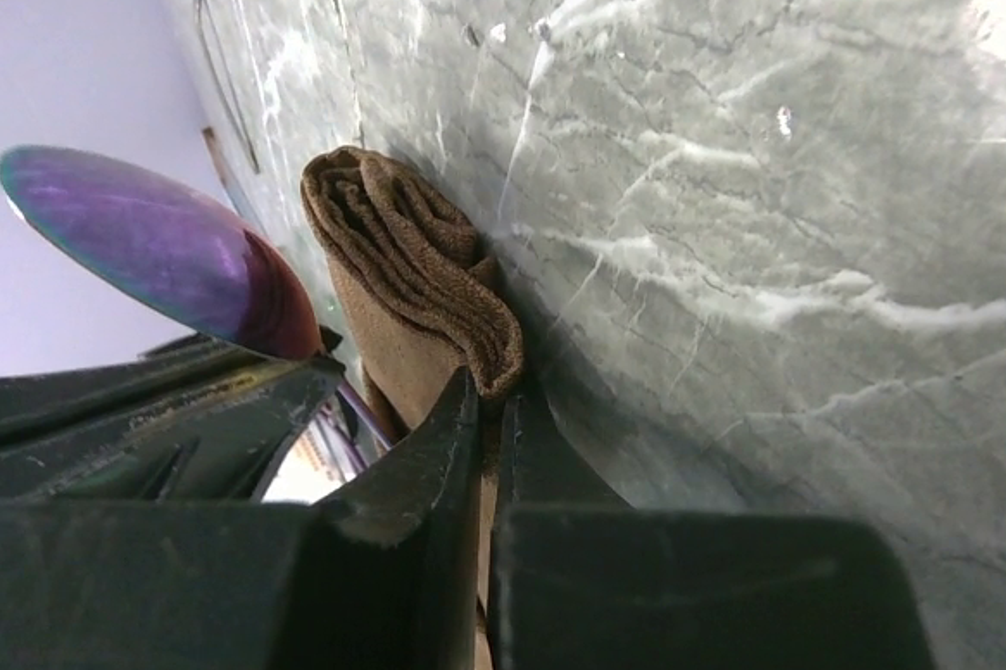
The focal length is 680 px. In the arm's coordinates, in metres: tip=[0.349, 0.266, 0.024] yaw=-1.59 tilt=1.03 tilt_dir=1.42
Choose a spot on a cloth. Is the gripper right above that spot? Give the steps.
Cloth: at (413, 271)
Where the gripper would land: (532, 365)
Error right in the image: about -0.024 m
Error up in the image: about 0.018 m
Image right, in the arm's axes = (cos(yaw), sin(yaw)) = (cos(-1.59), sin(-1.59)) = (-0.019, -1.000)
Image up, in the arm's axes = (-sin(yaw), cos(yaw)) = (1.000, -0.019)
Move = error right * image right + error up * image up = -0.024 * (-0.019, -1.000) + 0.018 * (1.000, -0.019) = (0.018, 0.024) m
New position = tip + move = (0.349, 0.266) + (0.018, 0.024) = (0.367, 0.290) m
Length of the move = sqrt(0.018^2 + 0.024^2) = 0.030 m
Lined up (within 0.02 m)? 0.030 >= 0.02, so no
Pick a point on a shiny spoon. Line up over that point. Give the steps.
Shiny spoon: at (159, 240)
Where the gripper would land: (532, 365)
Error right in the image: about -0.020 m
Error up in the image: about 0.048 m
Image right, in the arm's axes = (cos(yaw), sin(yaw)) = (cos(-1.59), sin(-1.59)) = (-0.019, -1.000)
Image up, in the arm's axes = (-sin(yaw), cos(yaw)) = (1.000, -0.019)
Move = error right * image right + error up * image up = -0.020 * (-0.019, -1.000) + 0.048 * (1.000, -0.019) = (0.048, 0.019) m
New position = tip + move = (0.349, 0.266) + (0.048, 0.019) = (0.397, 0.285) m
Length of the move = sqrt(0.048^2 + 0.019^2) = 0.052 m
Lined up to begin with (within 0.02 m)? 0.052 >= 0.02, so no
